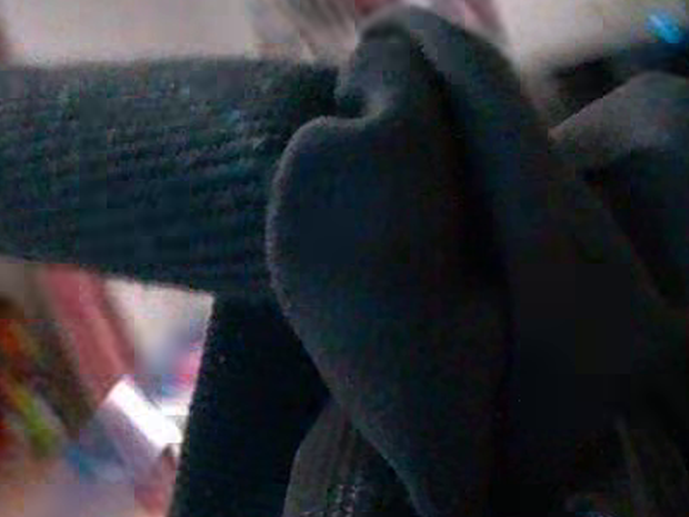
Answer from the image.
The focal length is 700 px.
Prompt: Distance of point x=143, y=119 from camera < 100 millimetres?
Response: yep

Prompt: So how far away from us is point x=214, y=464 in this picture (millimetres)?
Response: 81 millimetres

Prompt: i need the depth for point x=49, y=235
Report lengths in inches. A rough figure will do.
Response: 3 inches

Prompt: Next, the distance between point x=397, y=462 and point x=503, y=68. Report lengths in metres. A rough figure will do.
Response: 0.04 metres

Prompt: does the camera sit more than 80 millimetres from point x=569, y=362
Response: nope

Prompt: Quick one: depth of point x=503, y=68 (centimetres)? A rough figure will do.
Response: 6 centimetres

